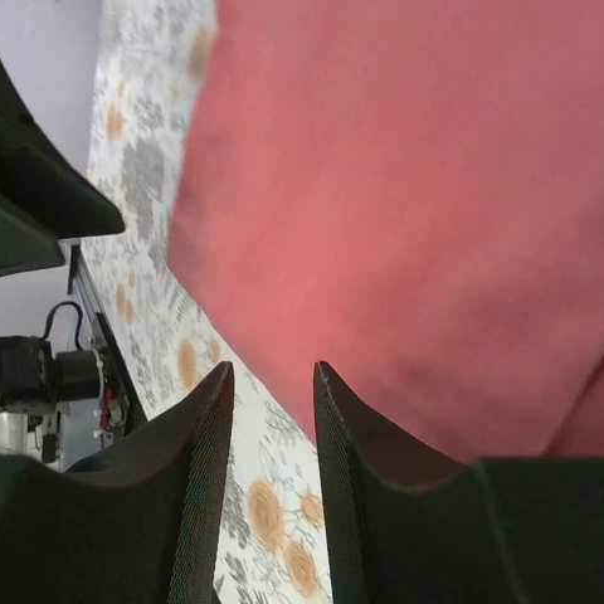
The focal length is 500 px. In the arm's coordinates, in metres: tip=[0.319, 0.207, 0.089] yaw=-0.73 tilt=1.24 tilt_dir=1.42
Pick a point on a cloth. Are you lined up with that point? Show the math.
Cloth: pixel (429, 200)
Going straight down, the gripper lands at: (382, 365)
Gap right in the picture ~ 0.020 m
Gap up in the picture ~ 0.054 m
Picture right, in the arm's axes = (cos(yaw), sin(yaw)) = (cos(-0.73), sin(-0.73)) = (0.745, -0.667)
Picture up, in the arm's axes = (-sin(yaw), cos(yaw)) = (0.667, 0.745)
Move = gap right * picture right + gap up * picture up = 0.020 * (0.745, -0.667) + 0.054 * (0.667, 0.745) = (0.051, 0.027) m
Target = tip + move = (0.319, 0.207) + (0.051, 0.027) = (0.370, 0.234) m
Distance to move = sqrt(0.051**2 + 0.027**2) = 0.058 m
Lined up (within 0.02 m)? 0.058 >= 0.02, so no
